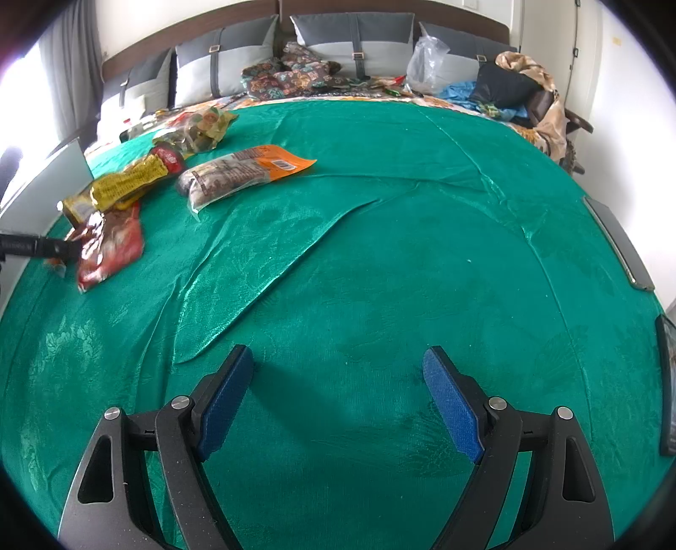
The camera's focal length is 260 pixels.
| closer to camera (pixel (520, 466) vs pixel (328, 278)) | Pixel (520, 466). |
| depth reading for pixel (217, 274) | 15.9 centimeters. |
| pixel (378, 472)-to-pixel (532, 337) depth gap | 3.5 centimeters. |
| pixel (148, 177) distance from lens | 22.3 centimeters. |
